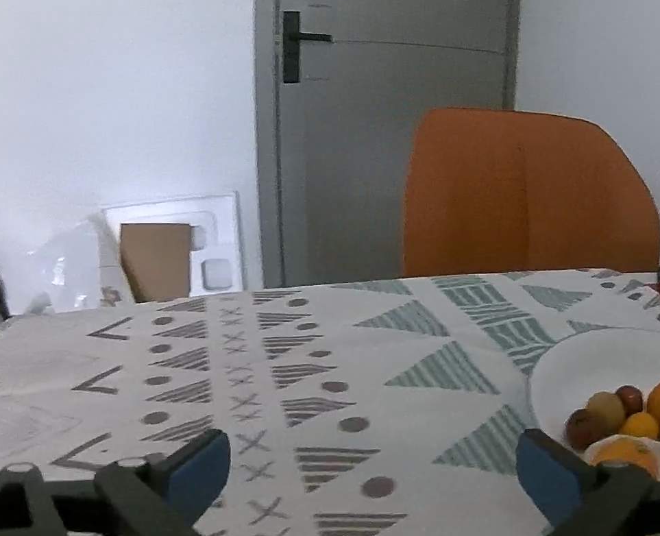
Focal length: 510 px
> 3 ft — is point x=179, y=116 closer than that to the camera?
no
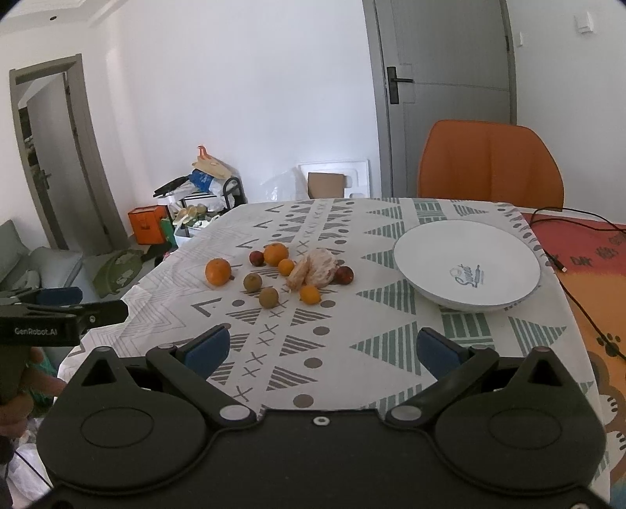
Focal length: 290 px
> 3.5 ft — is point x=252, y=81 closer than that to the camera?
no
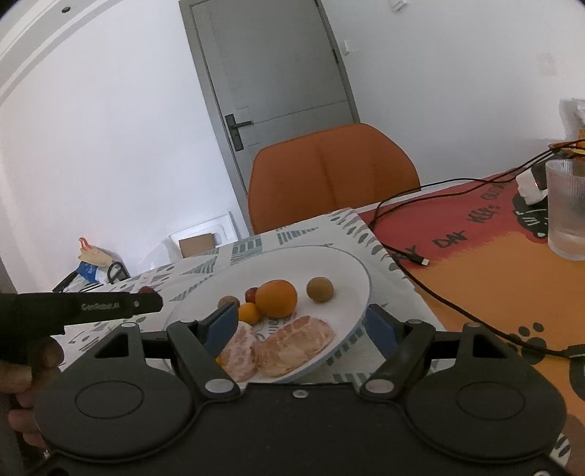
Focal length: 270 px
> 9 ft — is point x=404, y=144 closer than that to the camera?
yes
